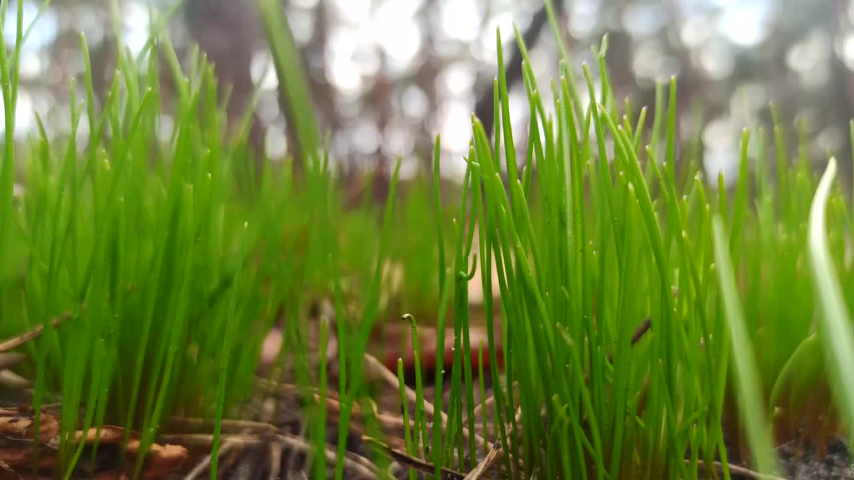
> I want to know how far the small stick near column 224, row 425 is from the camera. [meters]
I'd estimate 0.180 m.
